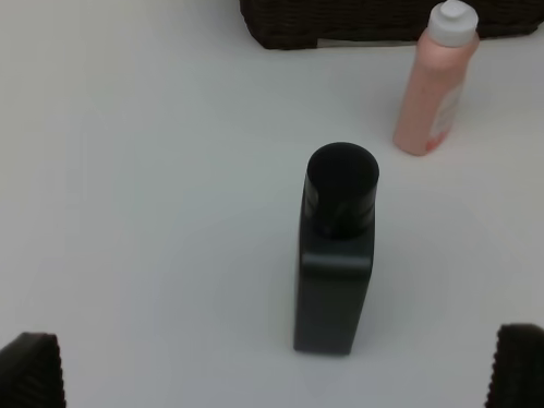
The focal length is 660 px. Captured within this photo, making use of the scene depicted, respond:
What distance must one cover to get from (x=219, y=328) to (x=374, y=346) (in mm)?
90

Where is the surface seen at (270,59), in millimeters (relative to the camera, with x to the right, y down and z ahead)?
(-1, -117, 531)

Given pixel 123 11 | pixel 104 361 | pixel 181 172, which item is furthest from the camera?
pixel 123 11

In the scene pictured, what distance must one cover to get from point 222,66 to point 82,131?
0.124 meters

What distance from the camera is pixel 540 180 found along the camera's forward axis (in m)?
0.460

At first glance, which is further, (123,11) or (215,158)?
(123,11)

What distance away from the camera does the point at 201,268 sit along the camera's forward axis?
16.28 inches

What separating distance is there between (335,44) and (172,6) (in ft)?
0.482

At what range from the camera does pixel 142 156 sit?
0.466 metres

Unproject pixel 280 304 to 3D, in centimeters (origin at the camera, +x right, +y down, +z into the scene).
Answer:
(0.5, 6.1, 40.0)

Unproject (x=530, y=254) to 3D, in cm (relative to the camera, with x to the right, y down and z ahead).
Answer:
(16.3, 3.2, 42.4)

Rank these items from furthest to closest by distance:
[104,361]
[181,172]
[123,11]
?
[123,11]
[181,172]
[104,361]

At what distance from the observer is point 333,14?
0.499 m

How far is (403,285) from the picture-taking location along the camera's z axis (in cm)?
41.0

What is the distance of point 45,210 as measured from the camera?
436 millimetres

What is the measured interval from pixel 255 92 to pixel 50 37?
17.8 cm

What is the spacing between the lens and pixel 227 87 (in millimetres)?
510

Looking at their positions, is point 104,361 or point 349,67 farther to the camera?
point 349,67

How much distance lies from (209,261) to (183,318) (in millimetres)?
41

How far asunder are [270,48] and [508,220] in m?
0.229

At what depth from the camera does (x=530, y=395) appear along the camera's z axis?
0.108 meters

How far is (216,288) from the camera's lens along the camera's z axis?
15.96 inches
